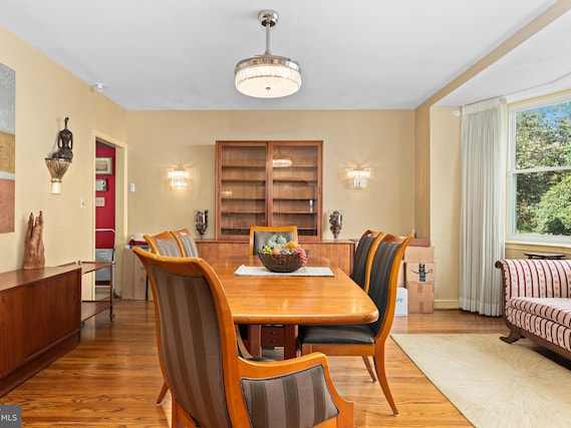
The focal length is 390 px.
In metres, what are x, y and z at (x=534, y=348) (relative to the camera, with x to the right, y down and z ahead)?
(2.14, 1.16, 3.43)

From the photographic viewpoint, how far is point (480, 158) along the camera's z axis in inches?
181

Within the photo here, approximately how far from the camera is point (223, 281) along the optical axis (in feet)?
7.05

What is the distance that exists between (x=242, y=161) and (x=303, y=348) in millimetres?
3347

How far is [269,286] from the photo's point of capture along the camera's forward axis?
2.04m

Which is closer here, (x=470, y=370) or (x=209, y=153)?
(x=470, y=370)

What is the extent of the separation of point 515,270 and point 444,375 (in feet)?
4.47

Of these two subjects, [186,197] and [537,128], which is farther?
[186,197]

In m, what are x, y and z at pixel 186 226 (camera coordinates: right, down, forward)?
(-1.36, 0.16, 5.29)

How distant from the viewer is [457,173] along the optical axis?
4.84 metres

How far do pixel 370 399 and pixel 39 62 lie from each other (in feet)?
12.3

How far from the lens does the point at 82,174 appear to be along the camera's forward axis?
4149 mm

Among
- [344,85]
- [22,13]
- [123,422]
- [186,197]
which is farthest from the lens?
[186,197]

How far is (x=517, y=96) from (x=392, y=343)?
3051 millimetres

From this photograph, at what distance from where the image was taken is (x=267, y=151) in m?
5.04

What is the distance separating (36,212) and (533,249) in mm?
4935

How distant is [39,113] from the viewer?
3.35m

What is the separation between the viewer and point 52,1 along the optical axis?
2552 millimetres

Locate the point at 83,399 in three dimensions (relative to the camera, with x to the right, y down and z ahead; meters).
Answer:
(-1.24, 1.14, 2.36)

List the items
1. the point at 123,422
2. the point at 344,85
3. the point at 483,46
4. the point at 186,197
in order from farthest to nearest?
1. the point at 186,197
2. the point at 344,85
3. the point at 483,46
4. the point at 123,422

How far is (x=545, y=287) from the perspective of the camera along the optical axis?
350 centimetres

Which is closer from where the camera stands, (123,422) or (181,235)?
(123,422)

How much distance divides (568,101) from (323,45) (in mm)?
2763
